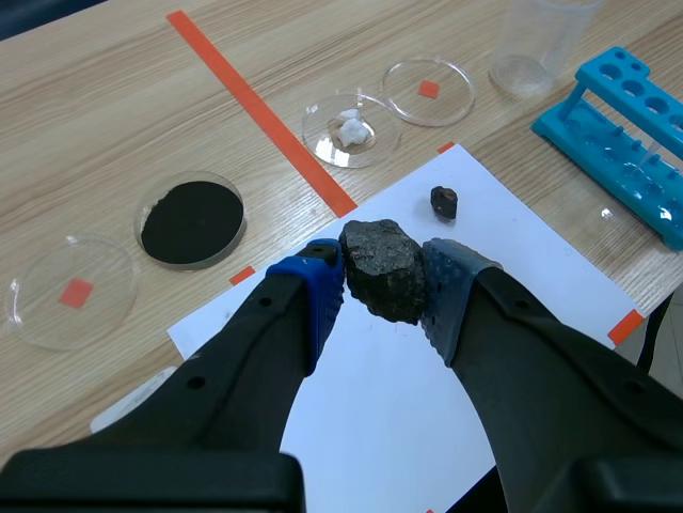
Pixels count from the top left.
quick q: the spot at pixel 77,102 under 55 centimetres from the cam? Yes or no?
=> yes
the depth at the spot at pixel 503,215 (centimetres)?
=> Maybe 34.9 centimetres.
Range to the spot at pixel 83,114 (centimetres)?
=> Close to 38.5 centimetres.
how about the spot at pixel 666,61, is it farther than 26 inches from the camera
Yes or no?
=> no
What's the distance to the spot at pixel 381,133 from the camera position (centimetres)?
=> It's roughly 38.3 centimetres from the lens.
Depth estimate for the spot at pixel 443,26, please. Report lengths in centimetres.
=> About 45.6 centimetres.
